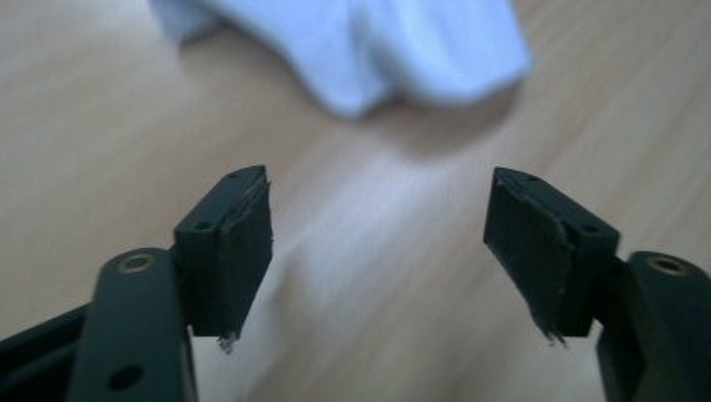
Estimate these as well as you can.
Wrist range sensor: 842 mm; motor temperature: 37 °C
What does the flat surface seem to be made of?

It seems to be made of light wood or a wood-look laminate.

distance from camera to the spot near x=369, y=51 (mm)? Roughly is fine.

152

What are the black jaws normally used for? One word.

Gripping

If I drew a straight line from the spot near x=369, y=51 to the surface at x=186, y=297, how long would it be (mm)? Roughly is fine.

120

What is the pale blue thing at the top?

It looks like a piece of soft, folded cloth.

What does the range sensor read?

The wrist range sensor reads 842 mm.

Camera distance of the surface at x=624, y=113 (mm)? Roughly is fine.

163

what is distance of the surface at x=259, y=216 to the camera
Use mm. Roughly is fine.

94

